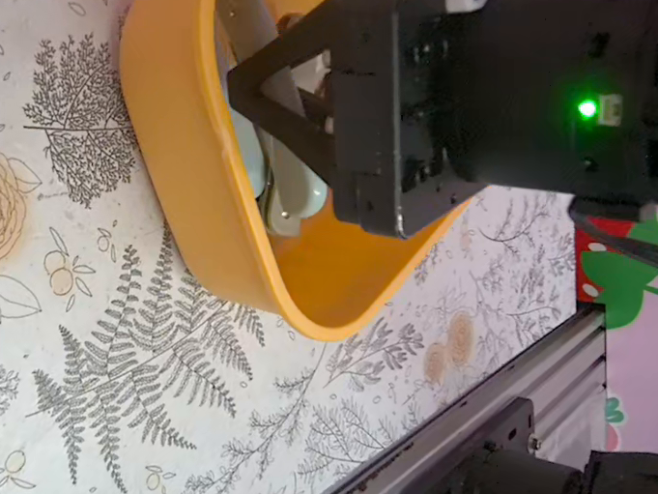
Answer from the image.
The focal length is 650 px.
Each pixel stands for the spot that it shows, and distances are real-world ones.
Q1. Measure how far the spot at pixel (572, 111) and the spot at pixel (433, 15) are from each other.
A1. approx 1.8 in

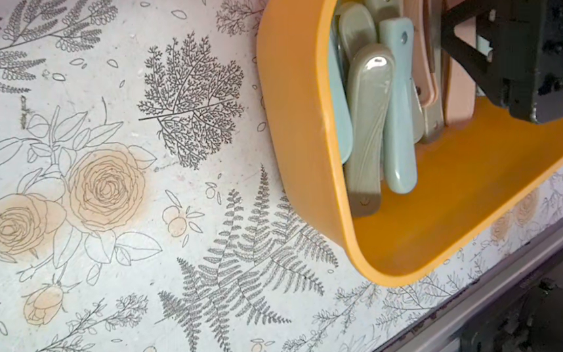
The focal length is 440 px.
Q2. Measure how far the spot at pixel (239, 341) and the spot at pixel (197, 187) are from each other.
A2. approx 3.9 in

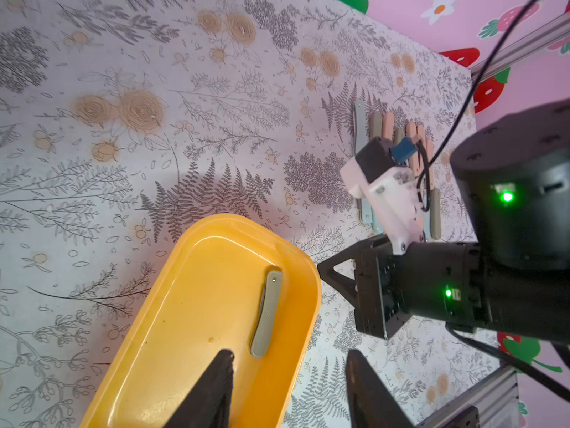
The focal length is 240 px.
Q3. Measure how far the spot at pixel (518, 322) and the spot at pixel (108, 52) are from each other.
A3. approx 16.0 in

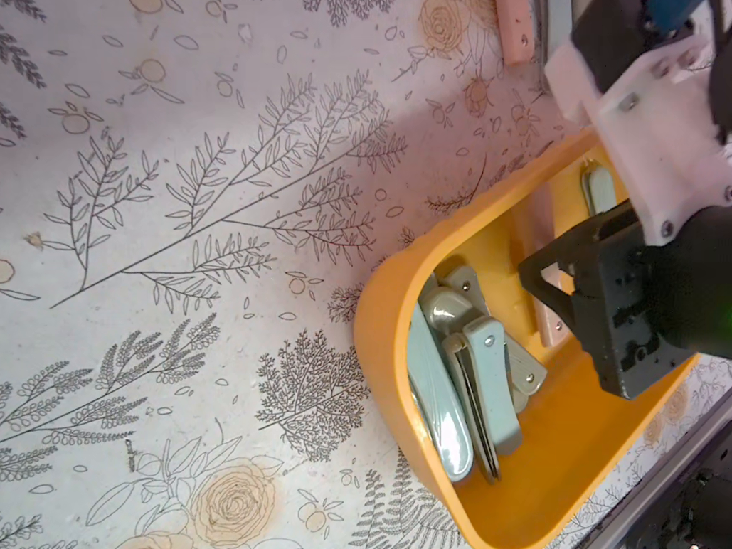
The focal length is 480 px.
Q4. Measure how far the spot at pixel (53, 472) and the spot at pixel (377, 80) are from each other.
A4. approx 8.4 in

